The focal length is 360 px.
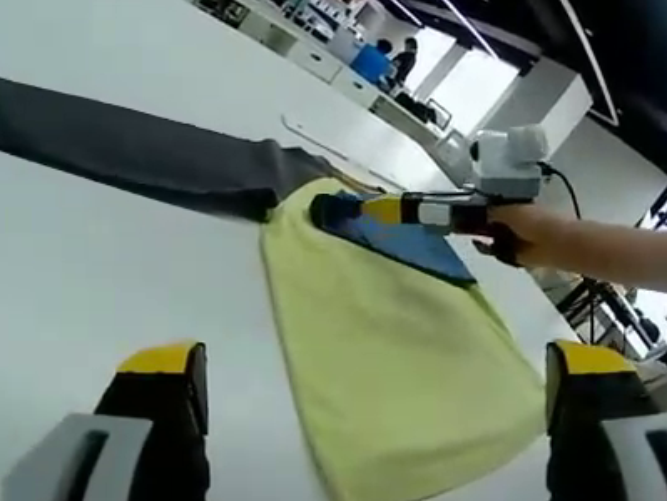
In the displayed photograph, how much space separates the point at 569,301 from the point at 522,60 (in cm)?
474.6

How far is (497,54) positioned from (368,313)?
221.87 inches

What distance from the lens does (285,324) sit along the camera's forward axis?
221 millimetres

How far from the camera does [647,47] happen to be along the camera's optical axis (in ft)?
5.92

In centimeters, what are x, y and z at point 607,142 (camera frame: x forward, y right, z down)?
(375.4, 391.7, -142.1)

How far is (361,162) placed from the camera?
2.002ft

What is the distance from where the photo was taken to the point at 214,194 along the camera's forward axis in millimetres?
266

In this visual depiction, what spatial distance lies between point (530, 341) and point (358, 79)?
2.30m

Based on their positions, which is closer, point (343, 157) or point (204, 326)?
point (204, 326)

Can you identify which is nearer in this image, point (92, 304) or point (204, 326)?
point (92, 304)

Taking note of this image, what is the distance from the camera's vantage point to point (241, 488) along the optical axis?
0.13m

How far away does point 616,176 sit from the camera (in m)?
3.63

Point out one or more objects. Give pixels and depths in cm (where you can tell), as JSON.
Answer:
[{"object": "white table", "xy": [5, 274]}, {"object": "blue sleeve", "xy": [410, 247], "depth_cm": 43.3}, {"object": "garment", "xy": [390, 341], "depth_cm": 27.3}]

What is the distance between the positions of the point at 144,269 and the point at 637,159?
5462 millimetres

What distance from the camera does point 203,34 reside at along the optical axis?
607mm

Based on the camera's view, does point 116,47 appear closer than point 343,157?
Yes

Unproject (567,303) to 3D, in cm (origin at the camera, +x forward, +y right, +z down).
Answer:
(97.6, 76.2, 20.3)

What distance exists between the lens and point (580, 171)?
402.7 cm
